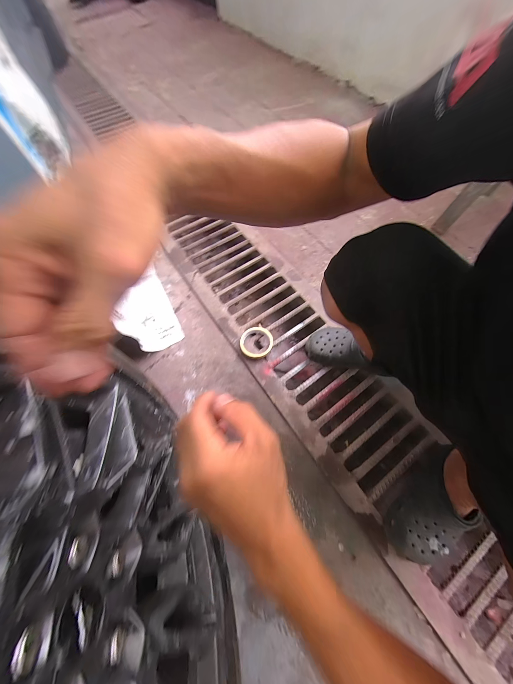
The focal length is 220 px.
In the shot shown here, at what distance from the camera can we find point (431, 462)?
52.7 cm

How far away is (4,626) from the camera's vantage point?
6.34 inches

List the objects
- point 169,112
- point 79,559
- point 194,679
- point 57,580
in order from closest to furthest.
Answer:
point 57,580 < point 79,559 < point 194,679 < point 169,112

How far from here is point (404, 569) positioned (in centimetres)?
45.8

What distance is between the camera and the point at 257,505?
178mm

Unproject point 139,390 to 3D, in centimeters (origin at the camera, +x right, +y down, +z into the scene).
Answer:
(-21.0, 8.8, 40.3)

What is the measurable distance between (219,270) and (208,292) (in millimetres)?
105

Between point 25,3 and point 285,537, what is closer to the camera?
point 285,537

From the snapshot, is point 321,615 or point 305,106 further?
point 305,106

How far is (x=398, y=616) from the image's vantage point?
43.8cm

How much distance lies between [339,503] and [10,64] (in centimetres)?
141.4

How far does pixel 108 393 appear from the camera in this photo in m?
0.348

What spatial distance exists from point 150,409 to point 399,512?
1.838 feet

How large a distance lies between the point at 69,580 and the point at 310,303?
0.695m

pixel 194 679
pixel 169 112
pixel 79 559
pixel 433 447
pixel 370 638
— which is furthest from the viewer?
pixel 169 112

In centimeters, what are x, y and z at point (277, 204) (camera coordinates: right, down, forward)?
(2.1, -13.7, 22.2)

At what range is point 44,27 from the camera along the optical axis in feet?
4.582

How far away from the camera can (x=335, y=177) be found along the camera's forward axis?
0.229 m

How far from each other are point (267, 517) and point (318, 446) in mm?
410

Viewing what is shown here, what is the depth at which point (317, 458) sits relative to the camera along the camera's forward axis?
536 millimetres

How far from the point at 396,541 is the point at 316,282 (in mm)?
669

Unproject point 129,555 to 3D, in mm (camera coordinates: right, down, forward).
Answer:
(-165, 278, 291)

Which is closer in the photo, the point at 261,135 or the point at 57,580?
the point at 261,135
